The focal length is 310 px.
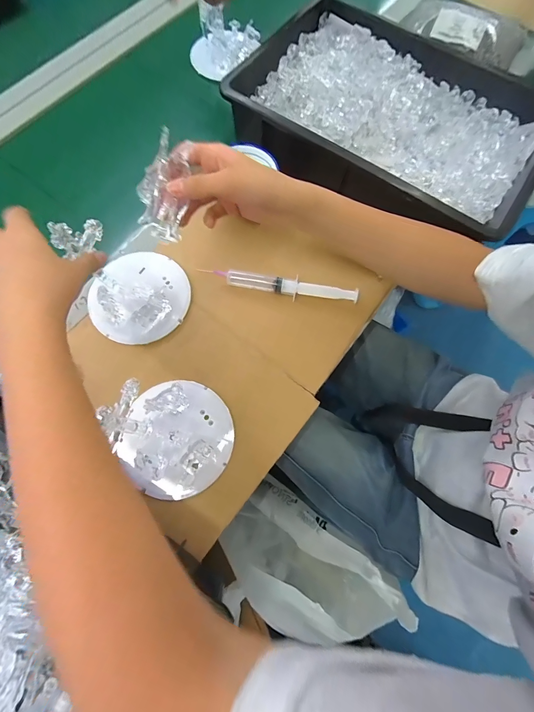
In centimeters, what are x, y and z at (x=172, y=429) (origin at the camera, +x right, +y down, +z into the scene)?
(-10.5, 8.1, 34.3)

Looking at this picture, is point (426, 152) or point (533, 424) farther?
point (426, 152)

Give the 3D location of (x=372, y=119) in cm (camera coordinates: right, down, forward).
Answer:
(16.4, -36.9, 48.2)

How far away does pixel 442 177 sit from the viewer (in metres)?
0.438

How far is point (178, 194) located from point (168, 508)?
1.044ft

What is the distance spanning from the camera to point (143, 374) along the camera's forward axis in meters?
0.380

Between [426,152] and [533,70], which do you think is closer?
[426,152]

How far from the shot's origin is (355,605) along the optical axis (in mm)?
491

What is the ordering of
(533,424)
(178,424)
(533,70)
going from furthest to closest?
(533,70), (178,424), (533,424)

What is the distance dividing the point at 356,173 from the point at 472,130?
8.91 inches

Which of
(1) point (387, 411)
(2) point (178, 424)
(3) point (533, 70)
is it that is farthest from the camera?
(3) point (533, 70)

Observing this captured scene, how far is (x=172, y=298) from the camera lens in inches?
16.00

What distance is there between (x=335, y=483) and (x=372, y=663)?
0.309 metres

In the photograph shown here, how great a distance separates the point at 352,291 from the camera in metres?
0.409

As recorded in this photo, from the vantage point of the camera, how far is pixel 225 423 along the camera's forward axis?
1.217ft

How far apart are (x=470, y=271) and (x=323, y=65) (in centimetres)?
39.9

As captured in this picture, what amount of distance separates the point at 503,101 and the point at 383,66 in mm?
179

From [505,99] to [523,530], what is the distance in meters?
0.559

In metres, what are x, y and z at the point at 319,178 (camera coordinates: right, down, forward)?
(0.069, -0.234, 0.405)

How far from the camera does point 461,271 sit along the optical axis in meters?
0.307

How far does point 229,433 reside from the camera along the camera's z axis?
368 mm

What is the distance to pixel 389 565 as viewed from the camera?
43.8 cm

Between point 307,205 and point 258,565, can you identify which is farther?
point 258,565
